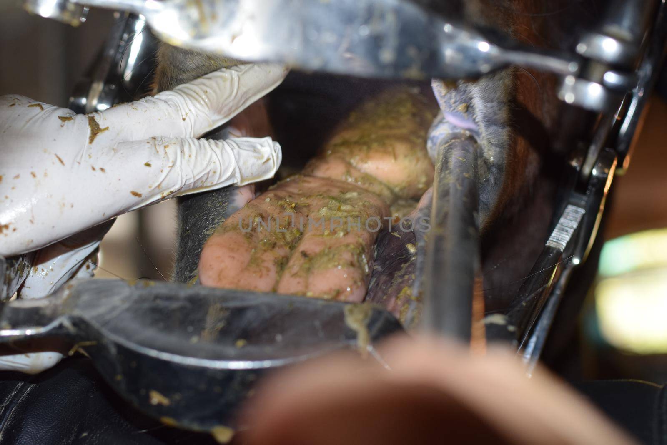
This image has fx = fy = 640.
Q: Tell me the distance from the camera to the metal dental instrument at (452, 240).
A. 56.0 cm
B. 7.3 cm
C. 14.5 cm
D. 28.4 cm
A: D
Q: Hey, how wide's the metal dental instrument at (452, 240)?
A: 2.1 cm
